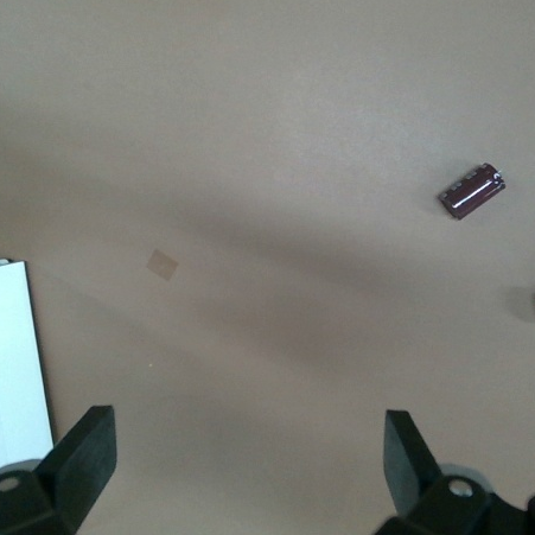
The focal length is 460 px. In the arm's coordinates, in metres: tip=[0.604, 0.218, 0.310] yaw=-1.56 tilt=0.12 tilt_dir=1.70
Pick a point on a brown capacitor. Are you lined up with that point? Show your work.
Brown capacitor: at (483, 184)
Spot straight below the gripper: (308, 270)
Gap right in the picture ≈ 0.162 m
Gap up in the picture ≈ 0.086 m
Picture right, in the arm's axes = (cos(yaw), sin(yaw)) = (cos(-1.56), sin(-1.56)) = (0.011, -1.000)
Picture up, in the arm's axes = (-sin(yaw), cos(yaw)) = (1.000, 0.011)
Move = gap right × picture right + gap up × picture up = 0.162 × (0.011, -1.000) + 0.086 × (1.000, 0.011) = (0.088, -0.161) m
Target = tip + move = (0.604, 0.218) + (0.088, -0.161) = (0.692, 0.057) m
Length of the move = √(0.088² + (-0.161)²) = 0.183 m
Lined up (within 0.02 m)? 0.183 ≥ 0.02, so no
